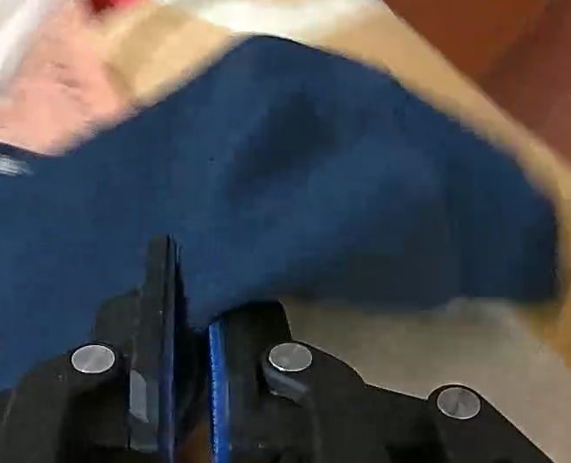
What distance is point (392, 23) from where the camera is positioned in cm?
24.2

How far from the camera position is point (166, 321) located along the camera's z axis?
0.090m

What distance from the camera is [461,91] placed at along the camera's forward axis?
0.744 feet

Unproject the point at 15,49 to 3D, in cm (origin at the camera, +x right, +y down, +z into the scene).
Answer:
(-17.8, -11.7, 30.9)

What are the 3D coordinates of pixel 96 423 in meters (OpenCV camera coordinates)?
(-0.026, 0.029, 0.071)

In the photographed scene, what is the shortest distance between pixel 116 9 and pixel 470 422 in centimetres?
27.8

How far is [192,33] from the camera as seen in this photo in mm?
232

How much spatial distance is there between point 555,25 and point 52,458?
830 millimetres

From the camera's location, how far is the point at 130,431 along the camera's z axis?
0.233 feet

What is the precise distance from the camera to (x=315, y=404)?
74 millimetres

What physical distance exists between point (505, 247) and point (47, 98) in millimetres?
229

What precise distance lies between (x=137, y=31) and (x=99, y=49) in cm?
2.2

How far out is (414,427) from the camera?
7.6 centimetres

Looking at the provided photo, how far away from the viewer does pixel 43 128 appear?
250 millimetres

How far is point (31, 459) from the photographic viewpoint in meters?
0.059

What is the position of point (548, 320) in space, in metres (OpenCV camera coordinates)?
(0.090, 0.034, 0.167)
